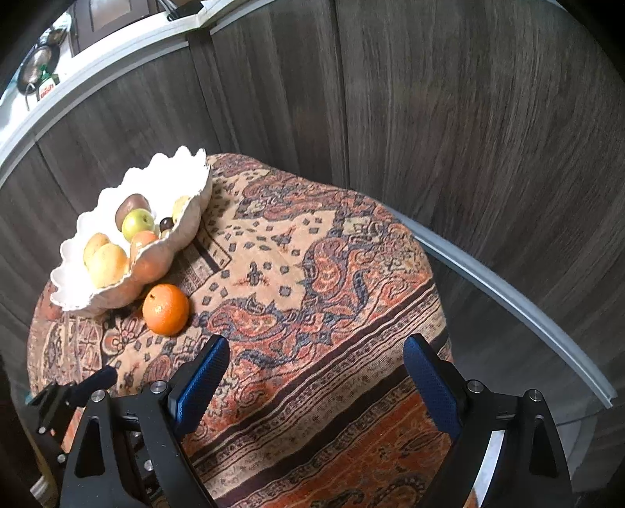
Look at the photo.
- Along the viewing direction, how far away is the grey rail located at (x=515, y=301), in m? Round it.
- around 0.22 meters
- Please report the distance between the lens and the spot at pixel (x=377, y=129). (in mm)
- around 245 millimeters
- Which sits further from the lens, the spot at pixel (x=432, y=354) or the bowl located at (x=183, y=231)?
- the bowl located at (x=183, y=231)
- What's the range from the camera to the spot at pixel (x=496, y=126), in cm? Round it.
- around 14 centimeters
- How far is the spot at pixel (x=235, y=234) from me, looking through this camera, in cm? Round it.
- around 24 centimeters
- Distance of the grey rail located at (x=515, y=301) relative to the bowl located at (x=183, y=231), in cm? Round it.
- around 39 centimeters
